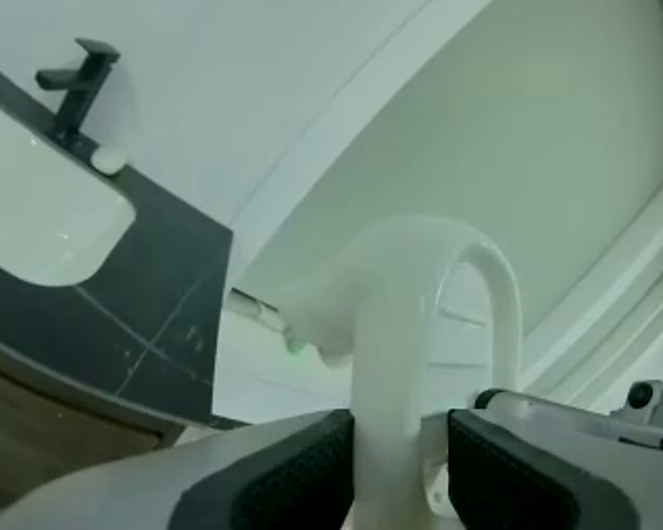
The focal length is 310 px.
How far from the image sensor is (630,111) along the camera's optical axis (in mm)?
903

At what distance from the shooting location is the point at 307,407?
115.1 cm

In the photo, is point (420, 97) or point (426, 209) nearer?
point (420, 97)

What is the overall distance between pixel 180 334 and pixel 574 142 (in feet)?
4.514

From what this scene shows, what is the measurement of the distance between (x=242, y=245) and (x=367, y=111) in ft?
1.361

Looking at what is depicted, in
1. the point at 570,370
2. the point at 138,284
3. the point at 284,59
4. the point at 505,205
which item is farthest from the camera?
the point at 570,370

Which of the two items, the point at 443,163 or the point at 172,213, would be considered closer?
the point at 172,213

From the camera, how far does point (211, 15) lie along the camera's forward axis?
0.488 metres

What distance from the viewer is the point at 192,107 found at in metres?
0.573

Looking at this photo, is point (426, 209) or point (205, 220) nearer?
point (205, 220)

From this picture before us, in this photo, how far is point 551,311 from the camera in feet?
5.023

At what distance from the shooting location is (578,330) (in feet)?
4.752

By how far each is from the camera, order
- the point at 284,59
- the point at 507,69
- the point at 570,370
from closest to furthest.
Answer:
the point at 284,59 → the point at 507,69 → the point at 570,370

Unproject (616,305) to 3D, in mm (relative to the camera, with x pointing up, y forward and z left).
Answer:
(-314, 1696, -2042)

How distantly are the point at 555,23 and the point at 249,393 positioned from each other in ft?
5.209

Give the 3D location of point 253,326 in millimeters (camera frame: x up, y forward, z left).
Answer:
(-202, 1050, 261)

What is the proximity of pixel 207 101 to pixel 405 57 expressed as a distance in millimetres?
411

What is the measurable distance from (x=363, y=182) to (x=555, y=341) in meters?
1.462

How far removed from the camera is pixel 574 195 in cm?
109.4

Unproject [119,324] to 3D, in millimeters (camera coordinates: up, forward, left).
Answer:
(-70, 356, 255)

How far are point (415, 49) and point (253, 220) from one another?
0.519 metres

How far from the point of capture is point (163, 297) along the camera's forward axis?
17.31 inches

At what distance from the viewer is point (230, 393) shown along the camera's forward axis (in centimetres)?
102.0
